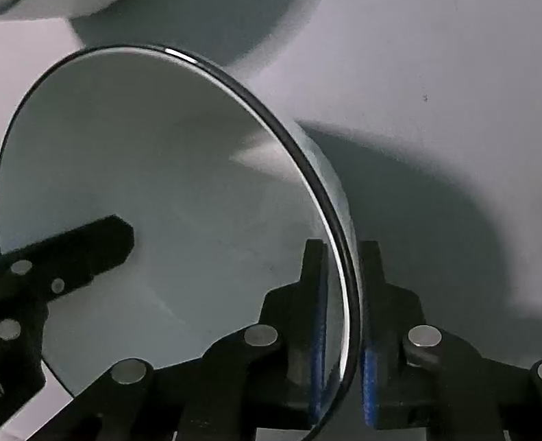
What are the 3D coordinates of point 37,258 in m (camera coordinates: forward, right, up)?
(0.119, -0.075, -0.015)

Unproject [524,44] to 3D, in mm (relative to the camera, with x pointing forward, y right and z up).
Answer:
(123, 92, 62)

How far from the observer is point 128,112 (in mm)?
121

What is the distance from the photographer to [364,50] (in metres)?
0.143

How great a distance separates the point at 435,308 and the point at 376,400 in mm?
93

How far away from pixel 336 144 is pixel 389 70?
0.111 feet

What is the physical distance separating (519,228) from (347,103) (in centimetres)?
8.1

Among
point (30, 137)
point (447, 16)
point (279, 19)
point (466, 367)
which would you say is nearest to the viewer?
point (466, 367)

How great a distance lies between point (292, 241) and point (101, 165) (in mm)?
70

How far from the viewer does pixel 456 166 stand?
140 millimetres

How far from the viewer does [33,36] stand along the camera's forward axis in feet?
0.654

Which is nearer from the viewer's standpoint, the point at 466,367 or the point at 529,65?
the point at 466,367

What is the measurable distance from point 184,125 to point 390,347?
0.312 ft

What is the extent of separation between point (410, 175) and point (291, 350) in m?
0.090

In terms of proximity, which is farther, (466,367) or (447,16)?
(447,16)

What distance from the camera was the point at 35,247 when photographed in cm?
12.2

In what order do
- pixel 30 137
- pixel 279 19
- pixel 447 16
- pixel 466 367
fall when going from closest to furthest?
pixel 466 367
pixel 30 137
pixel 447 16
pixel 279 19

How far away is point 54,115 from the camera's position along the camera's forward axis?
0.109m

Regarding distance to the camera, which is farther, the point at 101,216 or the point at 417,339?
the point at 101,216

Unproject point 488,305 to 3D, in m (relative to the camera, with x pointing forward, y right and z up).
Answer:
(0.145, 0.082, -0.036)

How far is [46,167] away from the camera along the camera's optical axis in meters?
0.119

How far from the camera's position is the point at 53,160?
0.393 feet

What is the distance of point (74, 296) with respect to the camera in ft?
0.434
